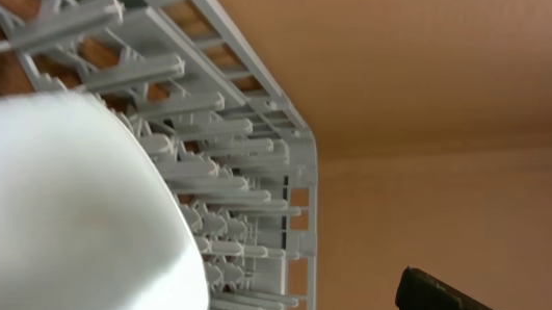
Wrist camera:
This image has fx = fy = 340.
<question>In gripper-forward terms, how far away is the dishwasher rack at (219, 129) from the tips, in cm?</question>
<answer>About 21.5cm along the axis.</answer>
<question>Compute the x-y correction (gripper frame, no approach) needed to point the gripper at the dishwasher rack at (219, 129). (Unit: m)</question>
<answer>Move the gripper 0.018m left and 0.031m down.</answer>
